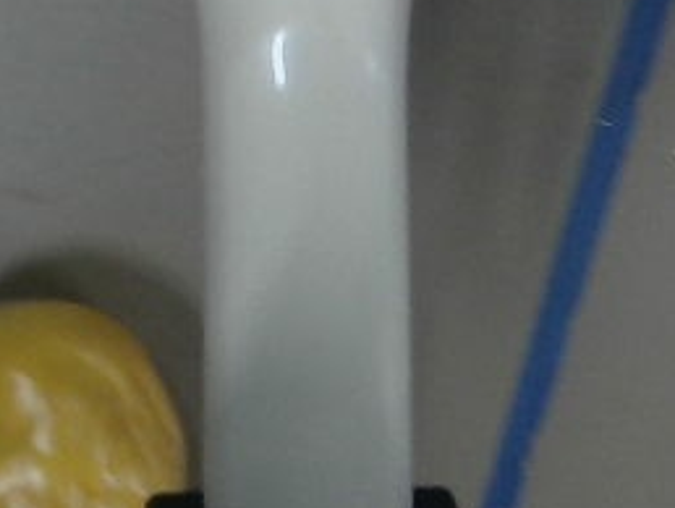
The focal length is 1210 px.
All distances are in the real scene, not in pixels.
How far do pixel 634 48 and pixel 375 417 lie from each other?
16.5 cm

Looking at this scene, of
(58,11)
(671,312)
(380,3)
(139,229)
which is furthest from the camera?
(671,312)

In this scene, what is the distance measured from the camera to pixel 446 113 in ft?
0.907

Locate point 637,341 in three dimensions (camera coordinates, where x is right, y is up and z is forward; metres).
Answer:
(0.073, -0.021, 0.310)

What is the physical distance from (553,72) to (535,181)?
2.7 cm

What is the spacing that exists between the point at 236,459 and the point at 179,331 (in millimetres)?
160

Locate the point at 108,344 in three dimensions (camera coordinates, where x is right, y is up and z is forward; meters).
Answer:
(-0.052, -0.021, 0.276)

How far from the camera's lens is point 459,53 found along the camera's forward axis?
27.1 cm

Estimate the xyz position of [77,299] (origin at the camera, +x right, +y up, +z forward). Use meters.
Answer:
(-0.062, -0.011, 0.286)

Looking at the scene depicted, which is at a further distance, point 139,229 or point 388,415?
point 139,229

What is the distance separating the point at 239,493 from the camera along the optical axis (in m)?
0.136

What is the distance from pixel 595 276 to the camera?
0.300 m

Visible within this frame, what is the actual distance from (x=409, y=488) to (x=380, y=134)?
0.134ft

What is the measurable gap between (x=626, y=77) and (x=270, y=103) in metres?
0.165

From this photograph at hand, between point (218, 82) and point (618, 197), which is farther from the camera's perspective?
point (618, 197)

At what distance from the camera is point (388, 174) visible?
13.6 centimetres

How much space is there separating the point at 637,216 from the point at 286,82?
0.180m

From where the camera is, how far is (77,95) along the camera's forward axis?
0.262 meters

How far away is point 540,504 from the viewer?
1.076 feet

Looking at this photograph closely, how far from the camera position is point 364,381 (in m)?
0.136

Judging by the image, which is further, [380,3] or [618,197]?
[618,197]

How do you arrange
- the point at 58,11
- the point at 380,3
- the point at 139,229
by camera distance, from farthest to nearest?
the point at 139,229
the point at 58,11
the point at 380,3

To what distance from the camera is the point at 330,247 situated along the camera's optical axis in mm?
133
